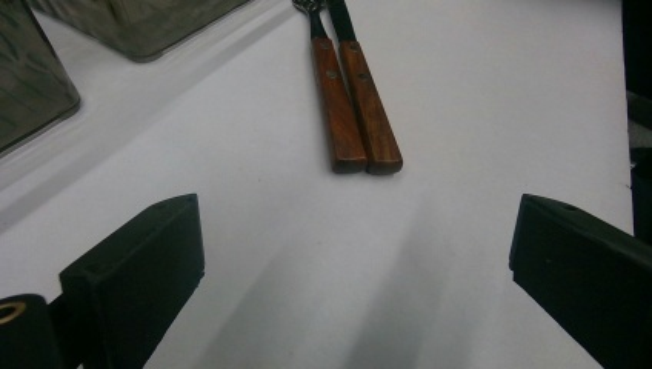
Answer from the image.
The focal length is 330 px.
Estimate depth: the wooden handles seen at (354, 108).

6.9 inches

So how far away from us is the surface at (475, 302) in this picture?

5.1 inches

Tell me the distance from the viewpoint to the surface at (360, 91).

7.0 inches

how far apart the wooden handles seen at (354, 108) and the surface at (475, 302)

4.2 inches

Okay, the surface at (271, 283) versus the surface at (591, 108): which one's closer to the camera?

the surface at (271, 283)

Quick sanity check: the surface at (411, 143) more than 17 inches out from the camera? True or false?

false

